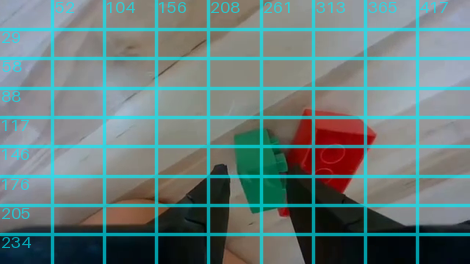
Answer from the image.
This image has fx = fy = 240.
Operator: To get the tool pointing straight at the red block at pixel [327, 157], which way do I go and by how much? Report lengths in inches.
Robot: right by 1.4, then up by 0.1
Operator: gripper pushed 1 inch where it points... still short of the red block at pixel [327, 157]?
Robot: Nope.
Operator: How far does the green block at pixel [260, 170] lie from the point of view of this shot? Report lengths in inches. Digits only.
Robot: 4.3
